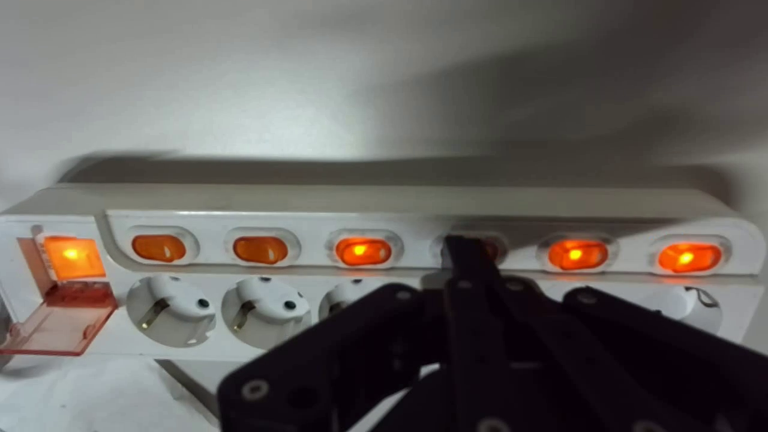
the square switch_width: 0.022 metres
lens-to-square switch distance: 0.187 metres
